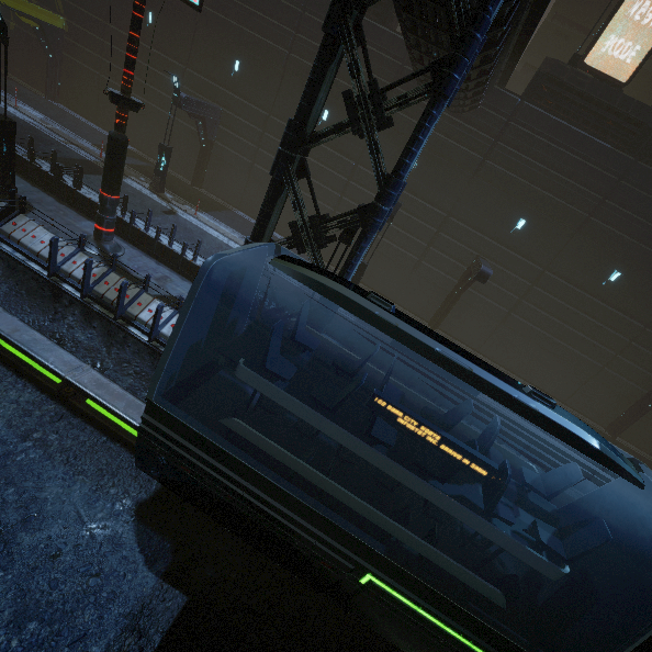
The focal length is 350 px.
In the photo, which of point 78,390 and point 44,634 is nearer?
point 44,634

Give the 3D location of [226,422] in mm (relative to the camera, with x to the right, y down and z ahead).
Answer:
(-1654, 1606, 5823)

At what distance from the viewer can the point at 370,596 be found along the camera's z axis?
592cm

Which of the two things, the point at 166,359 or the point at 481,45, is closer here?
the point at 166,359

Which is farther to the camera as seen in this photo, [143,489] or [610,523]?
[143,489]

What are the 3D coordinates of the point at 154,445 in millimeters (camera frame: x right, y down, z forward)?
(-3100, 2157, 6316)

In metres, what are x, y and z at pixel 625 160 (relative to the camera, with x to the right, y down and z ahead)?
(14.02, -7.72, 16.53)

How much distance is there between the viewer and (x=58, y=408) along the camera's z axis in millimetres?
8398

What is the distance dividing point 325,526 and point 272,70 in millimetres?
23062

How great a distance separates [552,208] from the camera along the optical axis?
1801cm

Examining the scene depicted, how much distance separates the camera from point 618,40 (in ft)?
78.3

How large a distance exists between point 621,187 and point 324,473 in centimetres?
1976

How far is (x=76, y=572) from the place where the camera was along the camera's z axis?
6.14 meters

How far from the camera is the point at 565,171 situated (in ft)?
56.9

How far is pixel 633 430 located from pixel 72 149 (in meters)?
35.5

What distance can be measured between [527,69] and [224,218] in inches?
965

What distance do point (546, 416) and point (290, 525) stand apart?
442 centimetres

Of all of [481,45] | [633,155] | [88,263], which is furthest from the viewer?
[633,155]

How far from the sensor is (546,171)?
17599mm

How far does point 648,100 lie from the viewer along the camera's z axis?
23.4 meters

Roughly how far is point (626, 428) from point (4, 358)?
27.8 metres

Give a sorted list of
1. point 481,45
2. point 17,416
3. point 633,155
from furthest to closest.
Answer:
point 633,155, point 17,416, point 481,45

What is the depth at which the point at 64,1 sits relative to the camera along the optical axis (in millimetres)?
22438
